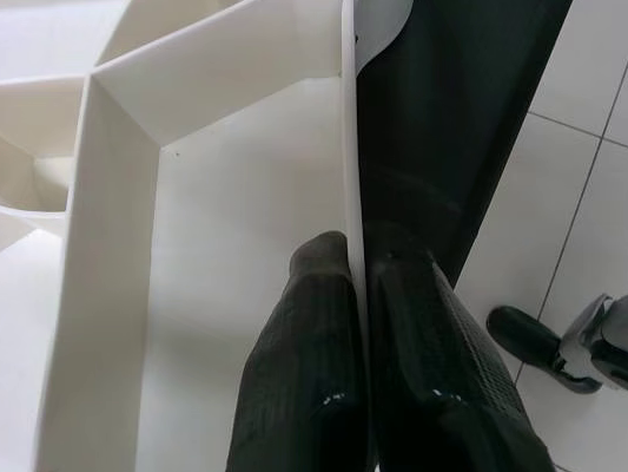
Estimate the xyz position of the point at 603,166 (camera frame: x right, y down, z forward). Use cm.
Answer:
(51.1, -12.2, 84.9)

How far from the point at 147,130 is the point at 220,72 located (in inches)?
1.26

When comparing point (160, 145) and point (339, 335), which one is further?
point (160, 145)

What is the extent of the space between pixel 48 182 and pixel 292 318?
0.160m

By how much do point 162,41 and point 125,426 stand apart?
0.104 m

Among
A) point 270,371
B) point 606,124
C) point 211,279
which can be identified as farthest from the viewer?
point 606,124

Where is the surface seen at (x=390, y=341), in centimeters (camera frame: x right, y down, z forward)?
(1.0, 1.4, 6.5)

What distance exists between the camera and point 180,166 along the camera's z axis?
158 mm

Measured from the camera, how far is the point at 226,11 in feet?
0.432

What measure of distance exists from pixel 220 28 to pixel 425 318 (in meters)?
0.108

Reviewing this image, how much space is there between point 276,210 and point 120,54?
73mm

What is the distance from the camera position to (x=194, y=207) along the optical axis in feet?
0.498

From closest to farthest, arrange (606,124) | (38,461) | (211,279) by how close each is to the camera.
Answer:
(38,461) → (211,279) → (606,124)

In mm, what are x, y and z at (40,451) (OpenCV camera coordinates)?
(-56, 44, 100)

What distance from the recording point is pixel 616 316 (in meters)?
0.443

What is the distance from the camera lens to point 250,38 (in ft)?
0.458

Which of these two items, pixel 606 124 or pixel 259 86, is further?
pixel 606 124

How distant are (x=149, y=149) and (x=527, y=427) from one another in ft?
0.451

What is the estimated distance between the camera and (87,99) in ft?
0.447

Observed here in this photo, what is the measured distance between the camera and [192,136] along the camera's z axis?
162mm

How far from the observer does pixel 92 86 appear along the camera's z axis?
0.452 ft

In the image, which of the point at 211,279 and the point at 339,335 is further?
the point at 211,279

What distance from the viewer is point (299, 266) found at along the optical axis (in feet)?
0.255
